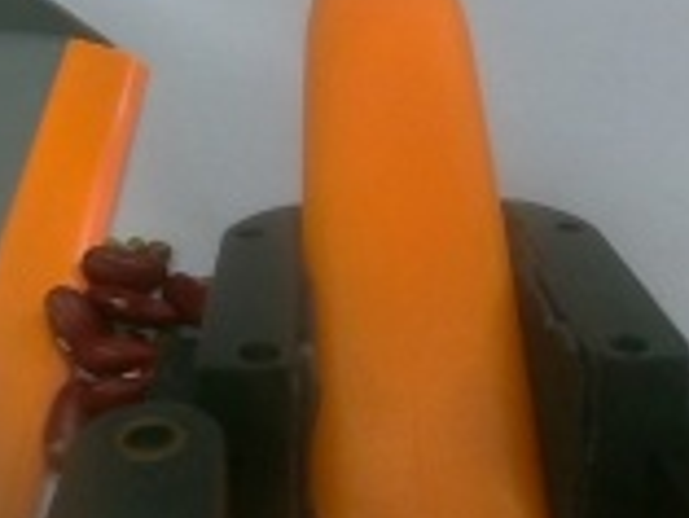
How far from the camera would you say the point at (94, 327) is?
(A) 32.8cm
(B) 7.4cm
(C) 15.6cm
C
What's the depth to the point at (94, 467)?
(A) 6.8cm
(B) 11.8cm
A
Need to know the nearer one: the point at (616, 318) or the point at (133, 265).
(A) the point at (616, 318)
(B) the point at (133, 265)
A
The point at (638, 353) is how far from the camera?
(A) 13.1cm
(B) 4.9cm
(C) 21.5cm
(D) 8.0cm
D
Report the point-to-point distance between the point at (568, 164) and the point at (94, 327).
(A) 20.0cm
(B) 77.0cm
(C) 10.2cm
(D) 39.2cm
C
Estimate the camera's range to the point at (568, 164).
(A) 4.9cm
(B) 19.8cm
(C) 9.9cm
B
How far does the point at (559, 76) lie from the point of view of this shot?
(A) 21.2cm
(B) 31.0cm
A
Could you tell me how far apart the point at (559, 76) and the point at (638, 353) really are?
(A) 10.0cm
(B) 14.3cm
B
